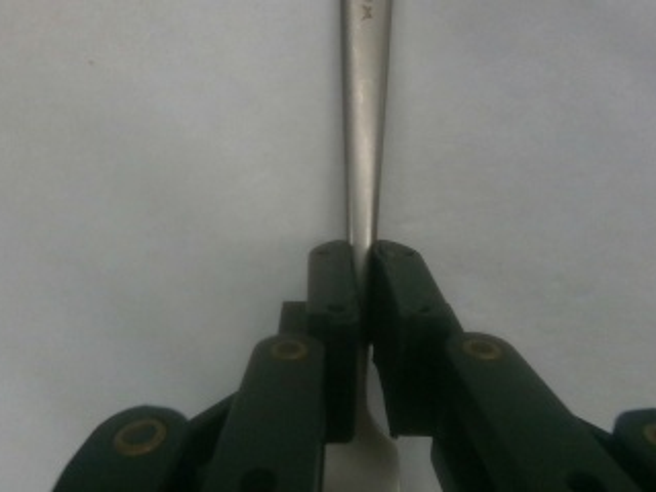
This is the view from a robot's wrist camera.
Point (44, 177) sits eleven centimetres from the camera.
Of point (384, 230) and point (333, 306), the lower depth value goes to point (333, 306).
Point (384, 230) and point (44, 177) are nine centimetres apart.
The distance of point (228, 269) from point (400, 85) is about six centimetres.
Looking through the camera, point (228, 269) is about twelve centimetres away.
